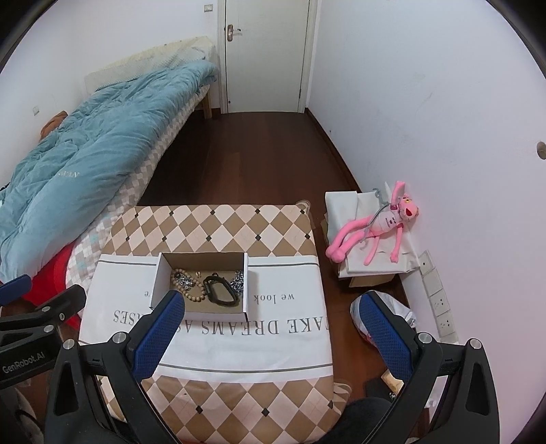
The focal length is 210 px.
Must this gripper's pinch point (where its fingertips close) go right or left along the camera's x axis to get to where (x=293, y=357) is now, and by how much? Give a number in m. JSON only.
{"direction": "right", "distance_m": 0.040}

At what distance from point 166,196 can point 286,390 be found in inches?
49.68

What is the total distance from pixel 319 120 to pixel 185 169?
131.1 cm

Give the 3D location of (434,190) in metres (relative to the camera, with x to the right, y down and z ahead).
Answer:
(0.605, -0.156, 0.596)

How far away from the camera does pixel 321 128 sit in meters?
1.731

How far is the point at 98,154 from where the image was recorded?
471mm

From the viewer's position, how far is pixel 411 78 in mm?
550

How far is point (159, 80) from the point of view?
1.184 meters

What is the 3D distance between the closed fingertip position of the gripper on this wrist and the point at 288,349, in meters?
0.292

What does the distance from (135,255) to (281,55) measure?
2.166 meters

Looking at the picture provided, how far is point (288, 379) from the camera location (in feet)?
1.037

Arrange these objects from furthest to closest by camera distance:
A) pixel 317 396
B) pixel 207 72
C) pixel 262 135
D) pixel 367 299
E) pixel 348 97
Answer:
pixel 262 135 > pixel 207 72 > pixel 348 97 > pixel 317 396 > pixel 367 299

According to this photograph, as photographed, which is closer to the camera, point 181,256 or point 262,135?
point 181,256

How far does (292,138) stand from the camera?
5.639 feet

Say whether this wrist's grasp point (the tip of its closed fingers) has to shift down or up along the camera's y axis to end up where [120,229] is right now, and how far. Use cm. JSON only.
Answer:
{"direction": "up", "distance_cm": 4.6}

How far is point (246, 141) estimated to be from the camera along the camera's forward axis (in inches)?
65.15

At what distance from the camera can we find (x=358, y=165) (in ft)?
3.929

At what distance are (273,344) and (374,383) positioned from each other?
24.63 inches

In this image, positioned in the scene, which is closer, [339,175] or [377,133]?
[377,133]

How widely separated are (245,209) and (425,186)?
26.81 inches

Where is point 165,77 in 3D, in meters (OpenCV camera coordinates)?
(-0.858, -1.259, 1.200)

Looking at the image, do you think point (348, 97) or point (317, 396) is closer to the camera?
point (317, 396)

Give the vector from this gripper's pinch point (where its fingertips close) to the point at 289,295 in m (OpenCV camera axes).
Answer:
(0.036, 0.095, 0.294)

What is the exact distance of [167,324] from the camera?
8.7 cm

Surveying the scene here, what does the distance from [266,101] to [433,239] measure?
82.71 inches

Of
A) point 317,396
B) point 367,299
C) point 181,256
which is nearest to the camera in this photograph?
point 367,299

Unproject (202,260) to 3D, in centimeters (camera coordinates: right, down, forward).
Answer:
(-14.1, 5.7, 41.1)
